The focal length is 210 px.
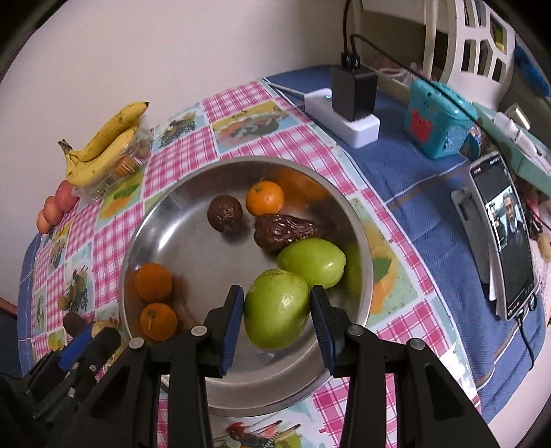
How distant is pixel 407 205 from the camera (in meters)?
0.18

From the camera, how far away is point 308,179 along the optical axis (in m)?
0.18

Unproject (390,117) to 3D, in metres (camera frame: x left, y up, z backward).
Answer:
(-0.176, 0.181, -0.249)

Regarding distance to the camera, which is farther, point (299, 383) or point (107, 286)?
point (107, 286)

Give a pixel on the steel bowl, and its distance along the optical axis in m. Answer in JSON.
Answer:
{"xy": [358, 241], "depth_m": 0.147}

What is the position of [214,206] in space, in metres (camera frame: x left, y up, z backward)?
(0.057, 0.029, -0.194)

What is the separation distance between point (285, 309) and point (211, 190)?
163 millimetres

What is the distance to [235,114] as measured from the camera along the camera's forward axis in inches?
12.49

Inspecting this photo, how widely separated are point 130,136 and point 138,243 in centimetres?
22.0

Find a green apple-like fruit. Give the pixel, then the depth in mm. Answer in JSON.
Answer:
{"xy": [276, 308], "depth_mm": 107}

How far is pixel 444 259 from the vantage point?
0.496 feet

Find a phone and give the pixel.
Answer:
(503, 234)

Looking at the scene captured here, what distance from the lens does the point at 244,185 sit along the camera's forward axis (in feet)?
0.71

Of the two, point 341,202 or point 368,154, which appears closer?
point 341,202

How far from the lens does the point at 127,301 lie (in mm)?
167

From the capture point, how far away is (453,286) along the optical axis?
0.453 ft

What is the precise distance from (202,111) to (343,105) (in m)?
0.28

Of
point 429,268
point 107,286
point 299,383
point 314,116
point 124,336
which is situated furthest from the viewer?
point 314,116

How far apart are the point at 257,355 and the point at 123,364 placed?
12.2 centimetres

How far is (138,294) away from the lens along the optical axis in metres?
0.17
